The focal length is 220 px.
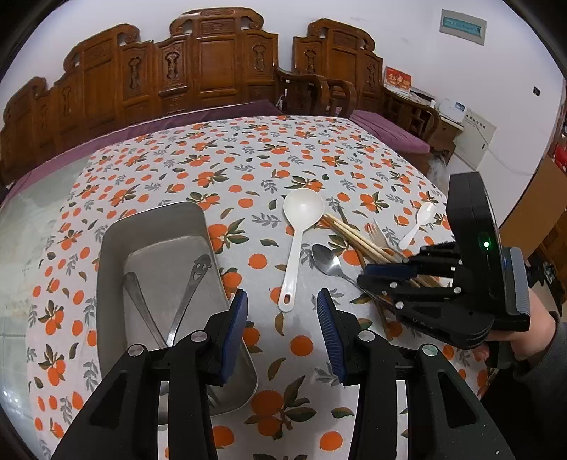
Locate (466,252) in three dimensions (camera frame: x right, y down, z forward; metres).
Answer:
(0.111, 0.007, 0.098)

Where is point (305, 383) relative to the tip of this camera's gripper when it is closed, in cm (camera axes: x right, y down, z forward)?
(2.0, 9.3, 3.4)

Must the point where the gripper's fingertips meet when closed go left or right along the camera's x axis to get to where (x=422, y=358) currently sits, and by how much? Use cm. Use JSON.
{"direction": "right", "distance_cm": 5.1}

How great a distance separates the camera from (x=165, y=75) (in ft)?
2.57

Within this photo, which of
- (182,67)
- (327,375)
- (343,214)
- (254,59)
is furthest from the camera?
(254,59)

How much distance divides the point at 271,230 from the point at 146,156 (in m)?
0.36

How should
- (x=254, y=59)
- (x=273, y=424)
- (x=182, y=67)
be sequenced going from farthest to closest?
(x=254, y=59)
(x=182, y=67)
(x=273, y=424)

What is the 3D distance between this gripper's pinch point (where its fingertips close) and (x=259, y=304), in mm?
91

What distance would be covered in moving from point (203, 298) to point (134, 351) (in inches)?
5.87

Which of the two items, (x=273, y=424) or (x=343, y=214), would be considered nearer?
(x=273, y=424)

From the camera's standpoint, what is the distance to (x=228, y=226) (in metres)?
0.28

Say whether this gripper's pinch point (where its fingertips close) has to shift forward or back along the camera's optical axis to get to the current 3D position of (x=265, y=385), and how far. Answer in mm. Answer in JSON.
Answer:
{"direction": "forward", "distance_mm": 31}

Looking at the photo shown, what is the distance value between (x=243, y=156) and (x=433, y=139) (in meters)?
1.26

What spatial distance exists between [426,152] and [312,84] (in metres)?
0.76

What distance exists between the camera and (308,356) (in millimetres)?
182

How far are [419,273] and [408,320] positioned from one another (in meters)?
0.07

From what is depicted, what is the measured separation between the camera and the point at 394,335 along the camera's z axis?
0.652 ft

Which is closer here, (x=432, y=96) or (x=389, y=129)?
(x=389, y=129)

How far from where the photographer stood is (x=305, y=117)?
24.37 inches

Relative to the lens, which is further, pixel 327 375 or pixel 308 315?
pixel 308 315

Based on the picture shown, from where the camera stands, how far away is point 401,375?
63 mm

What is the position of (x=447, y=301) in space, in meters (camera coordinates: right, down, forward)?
(0.131, 0.049, 0.133)

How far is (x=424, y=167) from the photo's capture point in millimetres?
1070

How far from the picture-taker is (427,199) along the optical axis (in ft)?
1.28

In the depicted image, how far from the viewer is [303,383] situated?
165 mm

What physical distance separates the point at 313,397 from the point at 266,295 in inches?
4.48

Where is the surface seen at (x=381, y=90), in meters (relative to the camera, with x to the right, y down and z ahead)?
(0.722, -1.103, 1.200)
